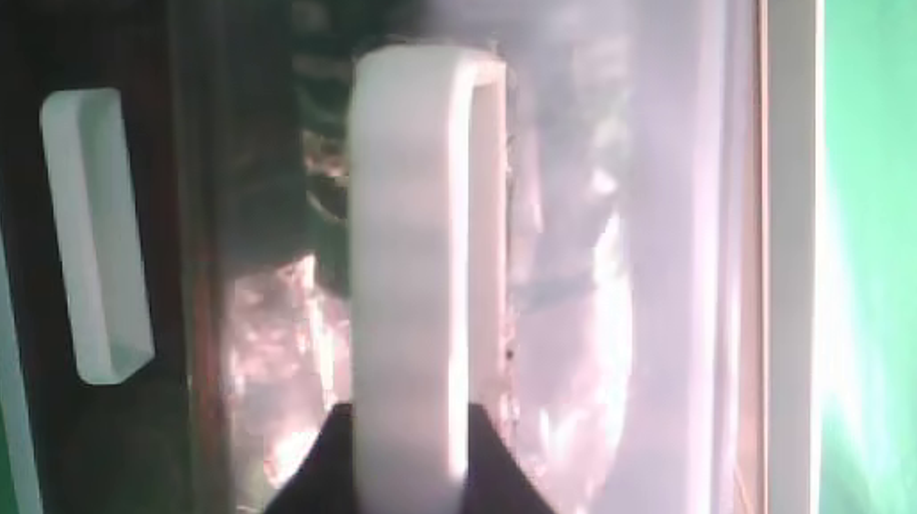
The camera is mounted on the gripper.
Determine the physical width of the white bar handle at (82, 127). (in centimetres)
3 cm
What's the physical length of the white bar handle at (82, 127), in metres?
0.10 m
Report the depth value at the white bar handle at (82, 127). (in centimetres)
30 cm
